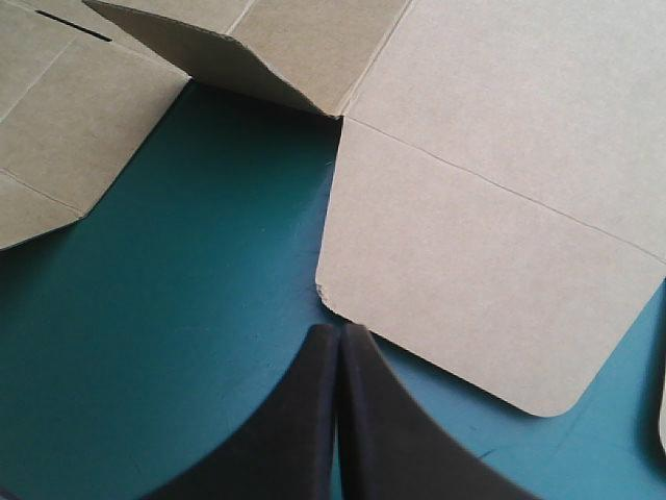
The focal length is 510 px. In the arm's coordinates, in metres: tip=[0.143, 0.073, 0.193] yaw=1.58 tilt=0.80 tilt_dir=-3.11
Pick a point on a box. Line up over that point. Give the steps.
Box: at (489, 261)
Where the gripper would land: (337, 409)
Gap right in the picture ≈ 0.074 m
Gap up in the picture ≈ 0.069 m
Picture right, in the arm's axes = (cos(yaw), sin(yaw)) = (cos(1.58), sin(1.58)) = (-0.009, 1.000)
Picture up, in the arm's axes = (-sin(yaw), cos(yaw)) = (-1.000, -0.009)
Move = gap right × picture right + gap up × picture up = 0.074 × (-0.009, 1.000) + 0.069 × (-1.000, -0.009) = (-0.070, 0.073) m
Goal = tip + move = (0.143, 0.073) + (-0.070, 0.073) = (0.073, 0.146) m
Length of the move = √((-0.070)² + 0.073²) = 0.101 m
Already lined up (within 0.02 m)? 0.101 ≥ 0.02, so no
